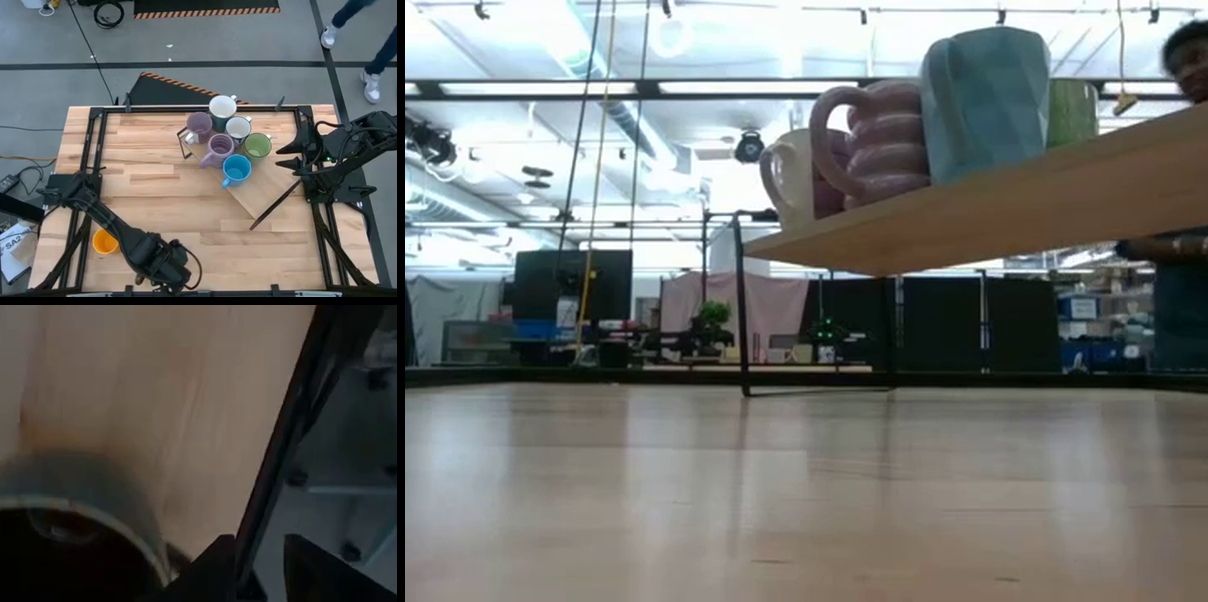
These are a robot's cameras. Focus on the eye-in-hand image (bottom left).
The lateral correction needed for the black frame rail located at x=280, y=448 is to the right.
The lateral correction needed for the dark mug located at x=28, y=548 is to the left.
Depth-wise, along the approach, the dark mug located at x=28, y=548 lies in front of the fingers by 0.103 metres.
